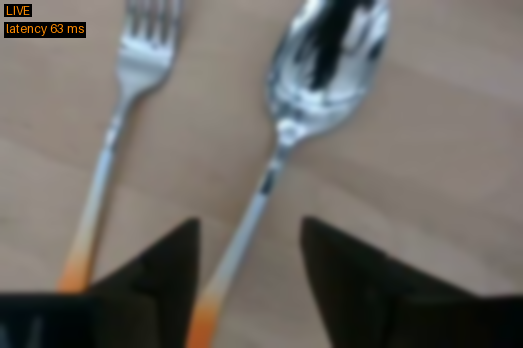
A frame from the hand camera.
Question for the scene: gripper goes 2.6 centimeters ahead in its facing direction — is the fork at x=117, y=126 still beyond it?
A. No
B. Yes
B
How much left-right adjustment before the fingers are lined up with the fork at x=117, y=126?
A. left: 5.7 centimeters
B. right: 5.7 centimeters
A
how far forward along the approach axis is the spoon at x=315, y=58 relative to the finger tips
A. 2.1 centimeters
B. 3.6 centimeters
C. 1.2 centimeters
B
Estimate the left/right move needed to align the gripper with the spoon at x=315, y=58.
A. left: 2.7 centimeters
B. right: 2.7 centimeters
B
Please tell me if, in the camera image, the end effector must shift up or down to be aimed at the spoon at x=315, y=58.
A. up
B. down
A
